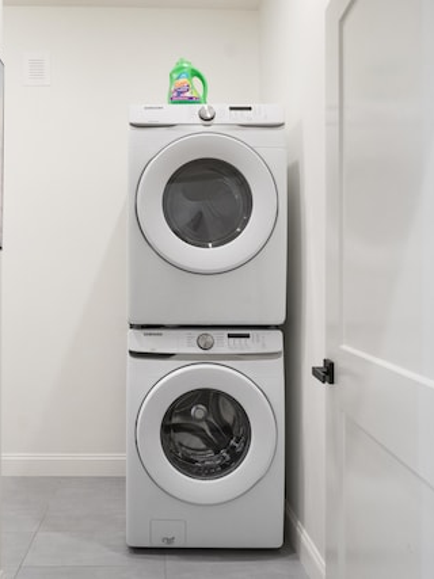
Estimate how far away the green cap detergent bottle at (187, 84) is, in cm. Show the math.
Edges: (184, 58), (184, 104)
Actual span ~ 19.3 cm
Span in the image = 104 - 58 = 46 px
Focal length ~ 500 px
Depth = focal length * actual span / span in the image = 500 * 19.3 / 46 = 209.8 cm
